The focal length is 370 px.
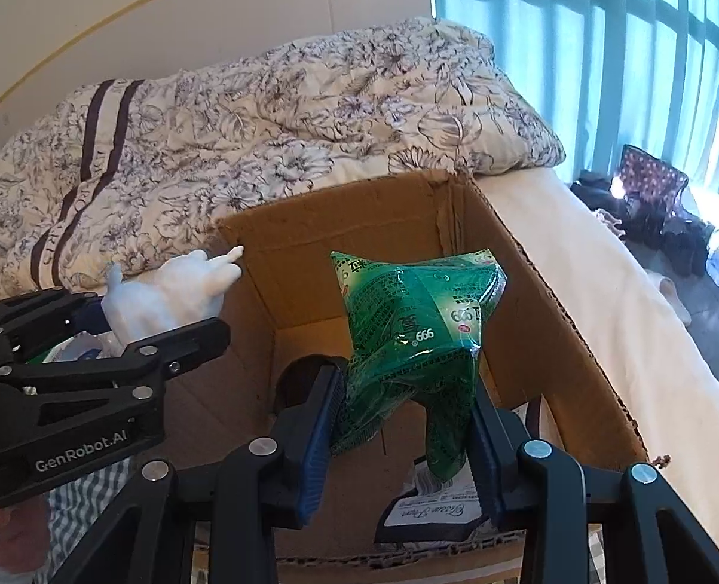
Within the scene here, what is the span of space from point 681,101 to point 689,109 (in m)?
0.077

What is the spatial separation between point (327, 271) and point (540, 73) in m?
1.276

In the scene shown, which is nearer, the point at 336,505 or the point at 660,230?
the point at 336,505

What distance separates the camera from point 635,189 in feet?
4.215

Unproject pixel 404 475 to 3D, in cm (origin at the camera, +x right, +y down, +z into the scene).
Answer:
(3.1, 13.9, 25.3)

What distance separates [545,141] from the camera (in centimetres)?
51.3

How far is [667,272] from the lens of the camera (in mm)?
1046

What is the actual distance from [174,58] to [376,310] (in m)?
1.323

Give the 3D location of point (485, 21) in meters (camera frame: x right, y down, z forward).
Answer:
(0.407, -0.936, 0.969)

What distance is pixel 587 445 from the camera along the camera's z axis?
0.458 ft

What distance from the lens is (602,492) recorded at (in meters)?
0.059

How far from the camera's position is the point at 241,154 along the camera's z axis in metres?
0.641

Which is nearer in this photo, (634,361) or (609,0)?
(634,361)

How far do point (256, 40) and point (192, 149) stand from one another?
554mm

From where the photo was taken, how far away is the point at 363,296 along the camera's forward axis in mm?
103

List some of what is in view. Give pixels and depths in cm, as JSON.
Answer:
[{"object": "box", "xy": [549, 312], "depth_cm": 16.9}, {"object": "figurine", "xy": [173, 294], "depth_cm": 15.1}, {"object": "green plastic packet", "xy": [418, 330], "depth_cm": 8.8}]

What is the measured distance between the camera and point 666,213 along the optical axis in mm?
1136
